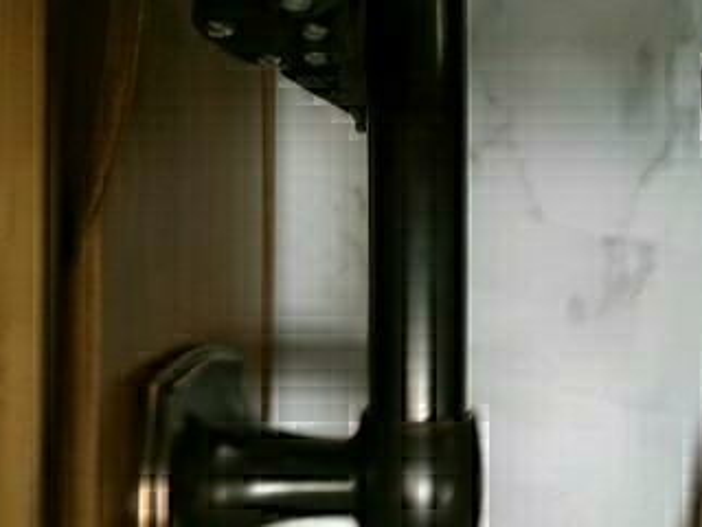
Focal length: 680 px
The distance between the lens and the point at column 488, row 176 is 0.22 meters.
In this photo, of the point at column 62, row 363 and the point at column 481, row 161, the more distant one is the point at column 481, row 161.
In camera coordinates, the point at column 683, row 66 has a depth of 0.21 meters.
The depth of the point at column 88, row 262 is 0.11 meters.
